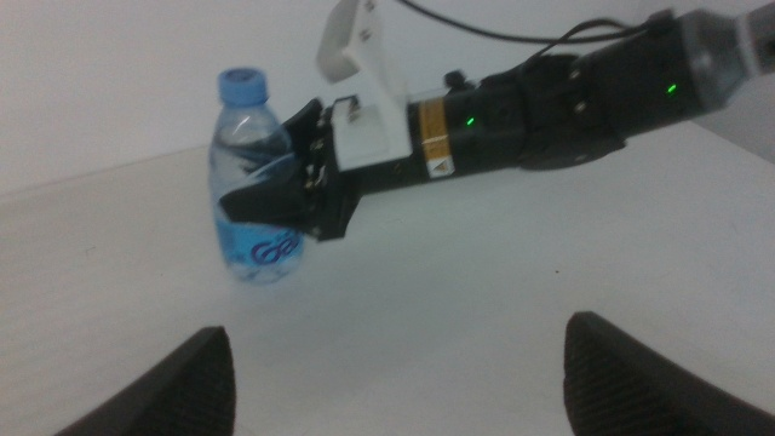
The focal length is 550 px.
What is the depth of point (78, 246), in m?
0.51
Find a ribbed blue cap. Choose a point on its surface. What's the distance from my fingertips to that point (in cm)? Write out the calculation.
Where the fingertips would meet: pixel (405, 361), depth ≈ 11.9 cm
Ribbed blue cap: pixel (240, 80), depth ≈ 35.1 cm
Forward = object depth - fingertip depth = 35.1 - 11.9 = 23.2 cm
Right of the fingertips ≈ -9.8 cm
Down from the fingertips ≈ -11.9 cm
Distance = sqrt(forward^2 + right^2 + down^2) = sqrt(23.2^2 + (-9.8)^2 + (-11.9)^2) = 27.9 cm
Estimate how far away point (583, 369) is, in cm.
10.9
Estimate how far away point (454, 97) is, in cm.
33.8
